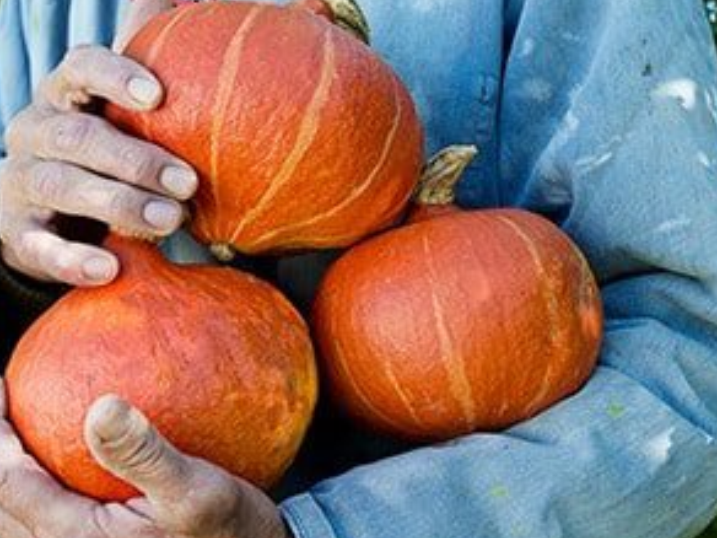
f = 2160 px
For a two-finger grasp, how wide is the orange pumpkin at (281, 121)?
5.7 inches
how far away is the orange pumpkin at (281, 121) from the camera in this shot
39.1 inches
